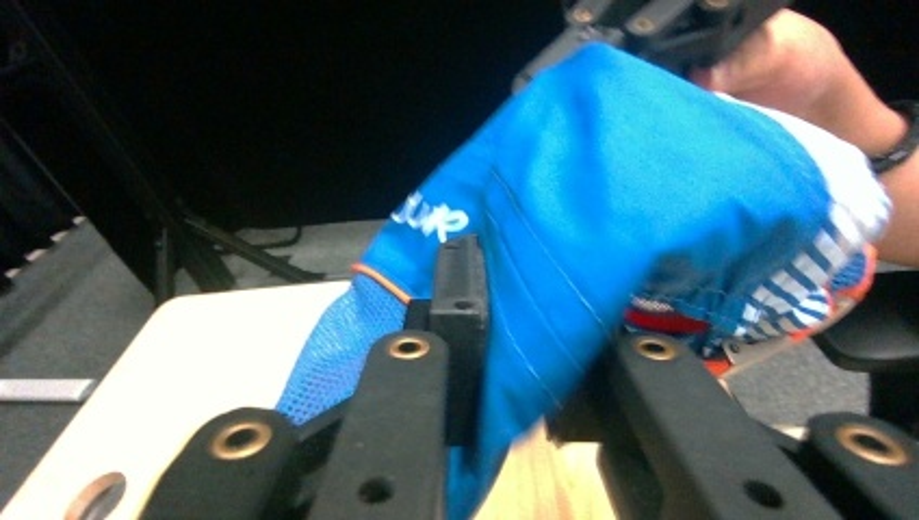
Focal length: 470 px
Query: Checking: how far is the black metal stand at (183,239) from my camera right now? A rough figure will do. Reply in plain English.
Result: The distance between the camera and the black metal stand at (183,239) comes out to 1389 millimetres.
